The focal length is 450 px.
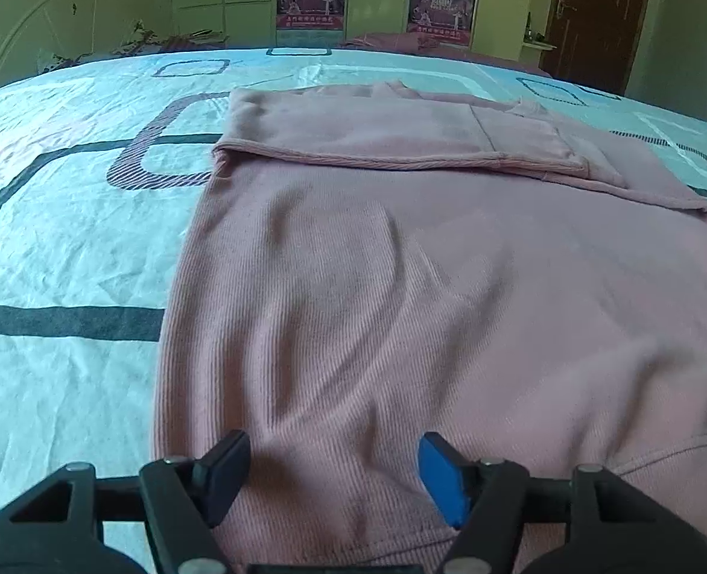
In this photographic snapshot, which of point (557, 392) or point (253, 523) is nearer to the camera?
point (253, 523)

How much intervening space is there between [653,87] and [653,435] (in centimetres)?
379.4

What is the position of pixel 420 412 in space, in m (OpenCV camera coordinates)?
(0.026, 0.048, 0.167)

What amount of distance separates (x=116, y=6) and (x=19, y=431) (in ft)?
6.335

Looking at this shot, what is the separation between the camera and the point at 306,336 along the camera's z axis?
7.67 inches

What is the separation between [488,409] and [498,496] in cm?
9.4

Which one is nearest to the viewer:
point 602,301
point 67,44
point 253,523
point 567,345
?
point 253,523

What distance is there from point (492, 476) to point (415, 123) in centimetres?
36.9

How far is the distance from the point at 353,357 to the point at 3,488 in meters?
0.159

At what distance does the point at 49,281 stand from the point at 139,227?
0.068 metres

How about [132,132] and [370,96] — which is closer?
[132,132]

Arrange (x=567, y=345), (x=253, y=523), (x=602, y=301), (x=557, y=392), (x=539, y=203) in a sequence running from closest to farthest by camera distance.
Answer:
(x=253, y=523)
(x=557, y=392)
(x=567, y=345)
(x=602, y=301)
(x=539, y=203)

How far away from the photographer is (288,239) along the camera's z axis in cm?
25.0

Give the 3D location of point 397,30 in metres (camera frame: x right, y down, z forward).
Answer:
(0.271, -1.527, 2.345)

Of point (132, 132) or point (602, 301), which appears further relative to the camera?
point (132, 132)

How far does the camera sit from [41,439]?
0.468 ft

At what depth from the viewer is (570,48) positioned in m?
2.774

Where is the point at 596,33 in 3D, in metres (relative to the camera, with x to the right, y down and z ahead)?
(1.865, -2.002, 2.682)

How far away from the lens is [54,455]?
13.9 centimetres

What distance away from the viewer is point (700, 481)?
0.465ft

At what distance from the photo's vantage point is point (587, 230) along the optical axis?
0.298 metres

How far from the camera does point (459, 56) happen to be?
71.38 inches

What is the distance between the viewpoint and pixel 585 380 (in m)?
0.174
